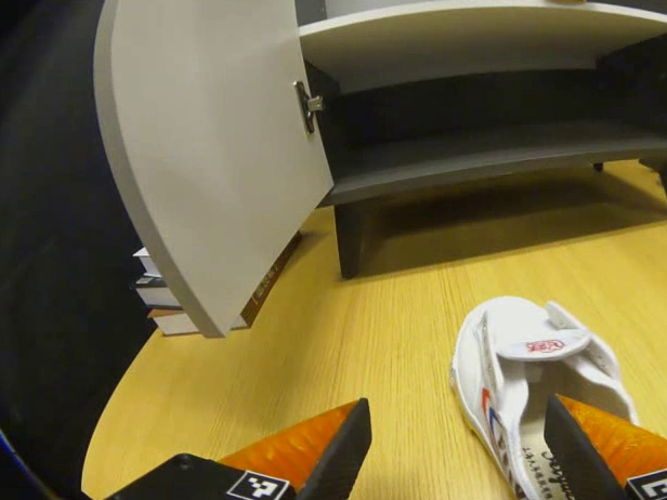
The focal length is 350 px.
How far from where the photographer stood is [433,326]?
0.976 ft

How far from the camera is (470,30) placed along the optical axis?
314mm

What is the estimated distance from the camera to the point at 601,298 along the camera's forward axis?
237 mm

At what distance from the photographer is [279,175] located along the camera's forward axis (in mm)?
261

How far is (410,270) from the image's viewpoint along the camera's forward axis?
39.6 cm

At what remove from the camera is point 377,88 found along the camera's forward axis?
0.524 meters

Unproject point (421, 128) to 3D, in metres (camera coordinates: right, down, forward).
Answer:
(0.135, -0.235, 0.539)

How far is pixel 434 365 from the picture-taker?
25.6 centimetres

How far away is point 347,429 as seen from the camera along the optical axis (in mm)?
120

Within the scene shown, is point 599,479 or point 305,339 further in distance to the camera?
point 305,339

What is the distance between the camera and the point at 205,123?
7.02 inches

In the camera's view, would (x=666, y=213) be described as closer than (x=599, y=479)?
No

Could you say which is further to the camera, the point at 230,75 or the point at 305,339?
the point at 305,339

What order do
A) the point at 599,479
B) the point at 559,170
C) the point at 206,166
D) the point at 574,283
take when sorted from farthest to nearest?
the point at 559,170 → the point at 574,283 → the point at 206,166 → the point at 599,479

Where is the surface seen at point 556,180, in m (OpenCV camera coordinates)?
(0.379, -0.148, 0.503)

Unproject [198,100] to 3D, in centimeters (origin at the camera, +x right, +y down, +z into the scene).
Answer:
(-8.6, -9.2, 17.0)

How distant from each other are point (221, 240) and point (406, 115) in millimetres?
460

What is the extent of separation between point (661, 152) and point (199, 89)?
443 millimetres

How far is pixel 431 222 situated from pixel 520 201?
0.144 m

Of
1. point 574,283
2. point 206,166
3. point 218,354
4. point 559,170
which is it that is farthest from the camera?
point 559,170

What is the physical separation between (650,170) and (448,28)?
1.661ft

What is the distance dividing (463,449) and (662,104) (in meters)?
0.508

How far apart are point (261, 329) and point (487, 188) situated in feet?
1.455
